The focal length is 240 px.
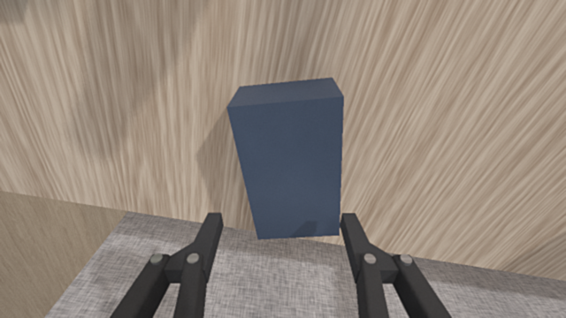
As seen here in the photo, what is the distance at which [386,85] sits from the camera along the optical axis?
0.466 ft

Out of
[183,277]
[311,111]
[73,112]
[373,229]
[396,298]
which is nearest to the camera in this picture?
[183,277]

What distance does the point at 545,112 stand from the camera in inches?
5.86

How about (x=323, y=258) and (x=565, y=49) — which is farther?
(x=323, y=258)

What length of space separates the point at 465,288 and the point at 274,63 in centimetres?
58.8

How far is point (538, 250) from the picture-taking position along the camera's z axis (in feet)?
0.712

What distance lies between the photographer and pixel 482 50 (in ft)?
0.430

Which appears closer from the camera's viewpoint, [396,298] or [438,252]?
[438,252]

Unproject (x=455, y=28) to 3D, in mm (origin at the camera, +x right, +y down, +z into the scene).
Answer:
(90, -68, 126)

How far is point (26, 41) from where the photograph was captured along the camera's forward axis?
0.134 meters

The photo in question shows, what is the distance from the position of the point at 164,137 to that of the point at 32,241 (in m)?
2.159

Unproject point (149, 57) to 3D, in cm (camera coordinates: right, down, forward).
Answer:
(-7.5, -5.7, 13.7)

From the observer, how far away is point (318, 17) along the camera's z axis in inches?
4.90

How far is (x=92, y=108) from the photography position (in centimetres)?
15.4

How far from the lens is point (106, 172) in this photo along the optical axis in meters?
0.181

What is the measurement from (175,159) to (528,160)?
0.809 feet

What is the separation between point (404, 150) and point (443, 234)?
0.328ft
